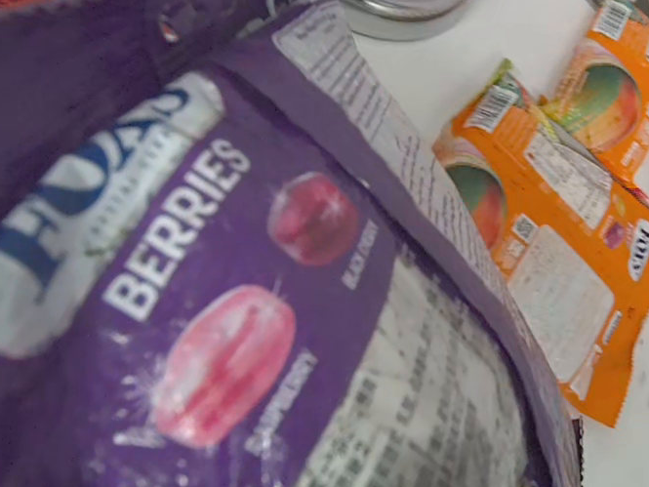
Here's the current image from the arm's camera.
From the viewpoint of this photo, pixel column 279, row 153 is 11.2 centimetres away.
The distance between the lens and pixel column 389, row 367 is 10.7 centimetres.
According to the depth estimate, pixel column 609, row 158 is 39.4 centimetres from the camera.
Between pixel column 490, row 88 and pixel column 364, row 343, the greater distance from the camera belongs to pixel column 490, row 88.
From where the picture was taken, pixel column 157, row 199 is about 9.8 centimetres away.
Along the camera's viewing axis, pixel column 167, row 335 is 9.3 centimetres out.
